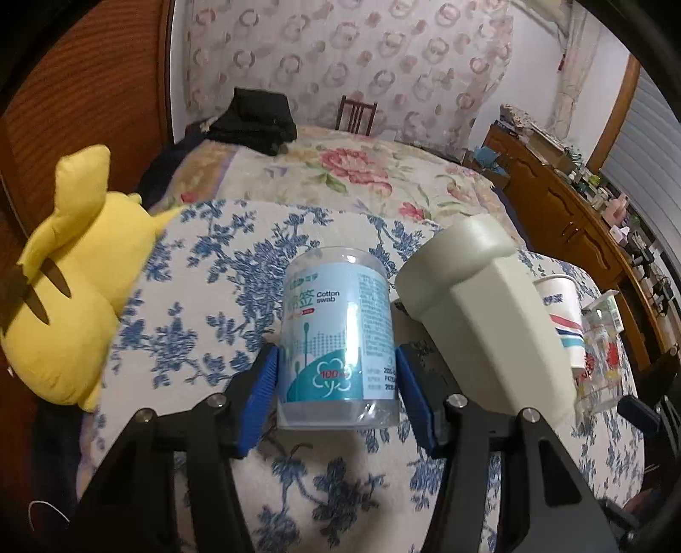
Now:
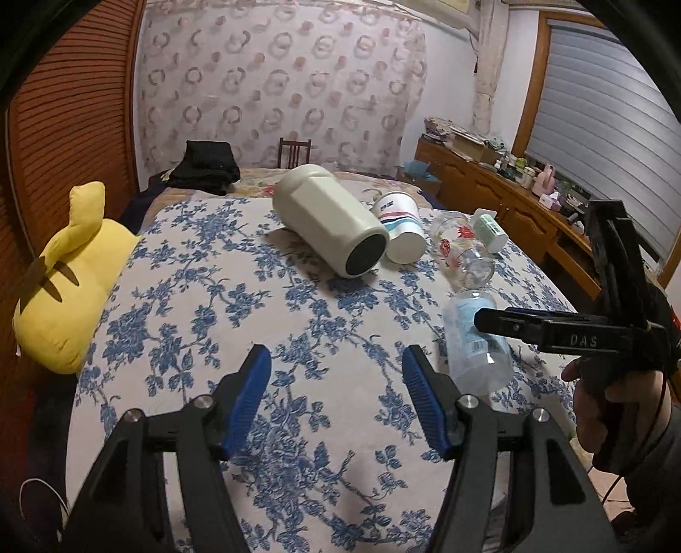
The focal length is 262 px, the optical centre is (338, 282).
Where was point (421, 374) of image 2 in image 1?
on the gripper
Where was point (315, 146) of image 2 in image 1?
[380, 111]
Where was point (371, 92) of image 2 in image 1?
[450, 65]
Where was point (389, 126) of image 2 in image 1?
[463, 105]
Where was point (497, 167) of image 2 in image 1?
[571, 178]
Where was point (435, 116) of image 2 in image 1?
[512, 104]
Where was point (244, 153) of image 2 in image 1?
[299, 106]
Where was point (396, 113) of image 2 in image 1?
[473, 93]
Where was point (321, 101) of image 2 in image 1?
[393, 64]
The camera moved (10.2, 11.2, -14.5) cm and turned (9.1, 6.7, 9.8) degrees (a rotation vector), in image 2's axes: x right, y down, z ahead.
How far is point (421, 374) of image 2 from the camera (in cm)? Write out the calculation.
In image 1: it moves with the camera, so can't triangulate
Depth ≈ 9.3 cm
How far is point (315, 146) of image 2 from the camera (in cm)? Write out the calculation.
In image 1: (380, 111)
Lens distortion: too large to triangulate
Depth ≈ 188.0 cm
